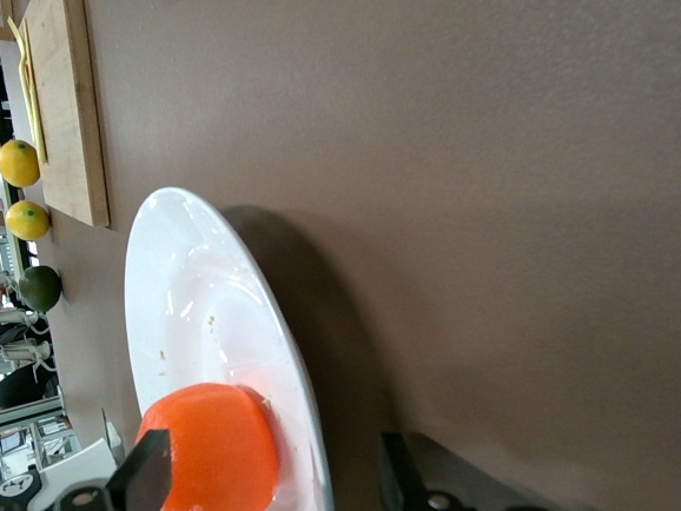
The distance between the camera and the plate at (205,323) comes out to 0.272 metres.
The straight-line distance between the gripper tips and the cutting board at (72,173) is 0.429 metres.
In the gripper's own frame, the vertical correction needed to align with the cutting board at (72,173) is 0.139 metres up.
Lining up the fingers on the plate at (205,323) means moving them 0.049 metres left and 0.024 metres up.
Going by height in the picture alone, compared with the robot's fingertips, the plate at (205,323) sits higher.
